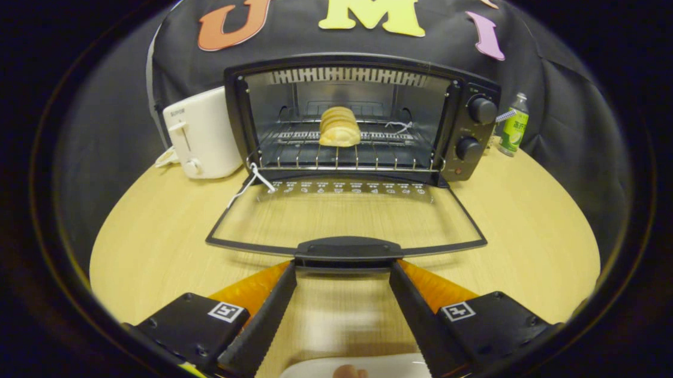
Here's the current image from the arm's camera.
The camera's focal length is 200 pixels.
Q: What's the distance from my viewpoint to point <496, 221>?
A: 19.7cm
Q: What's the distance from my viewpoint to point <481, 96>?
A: 15.3cm
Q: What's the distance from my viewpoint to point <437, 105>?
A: 19.9cm
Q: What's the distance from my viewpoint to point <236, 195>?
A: 24.3cm
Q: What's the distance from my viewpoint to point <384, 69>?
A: 15.6cm
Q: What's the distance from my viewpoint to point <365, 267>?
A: 13.7cm
